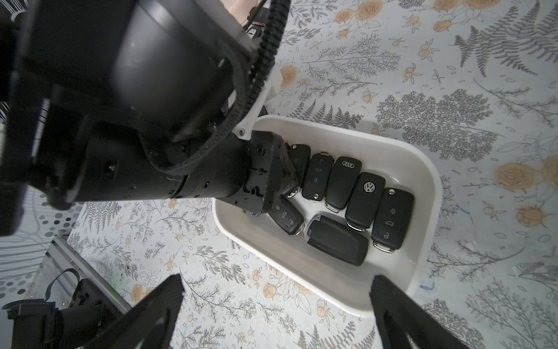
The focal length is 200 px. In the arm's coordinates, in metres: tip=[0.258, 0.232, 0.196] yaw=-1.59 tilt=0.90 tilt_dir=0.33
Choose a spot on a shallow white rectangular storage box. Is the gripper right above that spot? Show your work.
Shallow white rectangular storage box: at (341, 281)
Where the gripper would land: (332, 267)
Gap right in the image ≈ 0.011 m
Gap up in the image ≈ -0.013 m
Image right, in the arm's axes = (cos(yaw), sin(yaw)) = (cos(-1.59), sin(-1.59)) = (-0.019, -1.000)
Image up, in the arm's axes = (-sin(yaw), cos(yaw)) = (1.000, -0.019)
Move = gap right * image right + gap up * image up = 0.011 * (-0.019, -1.000) + (-0.013) * (1.000, -0.019) = (-0.013, -0.011) m
Target = tip + move = (0.258, 0.232) + (-0.013, -0.011) = (0.245, 0.221) m
Distance to move = sqrt((-0.013)^2 + (-0.011)^2) = 0.017 m
Lined up (within 0.02 m)? 0.017 < 0.02, so yes
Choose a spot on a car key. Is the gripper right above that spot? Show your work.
Car key: at (392, 220)
Where the gripper would land: (332, 267)
Gap right in the image ≈ 0.074 m
Gap up in the image ≈ 0.050 m
Image right, in the arm's axes = (cos(yaw), sin(yaw)) = (cos(-1.59), sin(-1.59)) = (-0.019, -1.000)
Image up, in the arm's axes = (-sin(yaw), cos(yaw)) = (1.000, -0.019)
Move = gap right * image right + gap up * image up = 0.074 * (-0.019, -1.000) + 0.050 * (1.000, -0.019) = (0.049, -0.075) m
Target = tip + move = (0.258, 0.232) + (0.049, -0.075) = (0.307, 0.157) m
Distance to move = sqrt(0.049^2 + (-0.075)^2) = 0.090 m
Lined up (within 0.02 m)? 0.090 >= 0.02, so no
